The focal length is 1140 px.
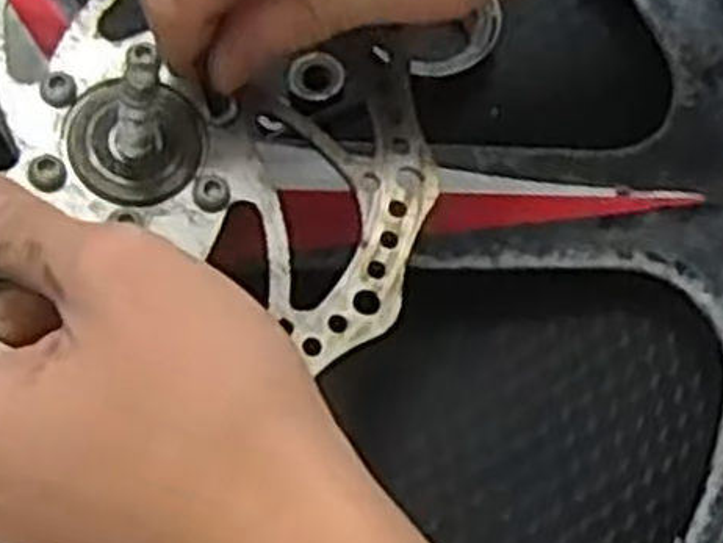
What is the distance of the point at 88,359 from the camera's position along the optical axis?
22.4 cm

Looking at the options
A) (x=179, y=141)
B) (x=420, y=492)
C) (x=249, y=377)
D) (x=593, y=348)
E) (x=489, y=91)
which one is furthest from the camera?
(x=489, y=91)

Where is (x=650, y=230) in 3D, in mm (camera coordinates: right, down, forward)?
(85, -12, 353)

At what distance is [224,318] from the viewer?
231 mm

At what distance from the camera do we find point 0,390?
0.734 feet

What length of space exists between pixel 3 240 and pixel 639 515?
19.8 cm

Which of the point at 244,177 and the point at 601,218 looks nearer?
the point at 244,177

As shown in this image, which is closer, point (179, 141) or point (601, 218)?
point (179, 141)

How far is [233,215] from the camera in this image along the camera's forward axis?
0.289 m

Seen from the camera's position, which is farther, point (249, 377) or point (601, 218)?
point (601, 218)

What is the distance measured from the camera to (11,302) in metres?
0.269

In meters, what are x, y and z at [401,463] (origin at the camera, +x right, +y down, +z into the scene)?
(0.011, 0.055, 0.325)

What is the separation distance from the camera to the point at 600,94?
15.37 inches

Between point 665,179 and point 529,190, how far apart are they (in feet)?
0.144

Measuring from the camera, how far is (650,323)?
361 millimetres

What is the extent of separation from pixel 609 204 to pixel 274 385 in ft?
0.525

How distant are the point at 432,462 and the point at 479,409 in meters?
0.023

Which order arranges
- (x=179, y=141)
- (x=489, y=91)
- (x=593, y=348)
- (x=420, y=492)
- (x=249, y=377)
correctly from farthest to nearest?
(x=489, y=91) → (x=593, y=348) → (x=420, y=492) → (x=179, y=141) → (x=249, y=377)

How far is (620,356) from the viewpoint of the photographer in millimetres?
355

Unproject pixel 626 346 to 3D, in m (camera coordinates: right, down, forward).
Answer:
(0.079, 0.023, 0.357)

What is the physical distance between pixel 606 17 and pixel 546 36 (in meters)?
0.020

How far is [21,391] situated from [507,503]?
0.516 feet

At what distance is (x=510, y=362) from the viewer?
348 mm
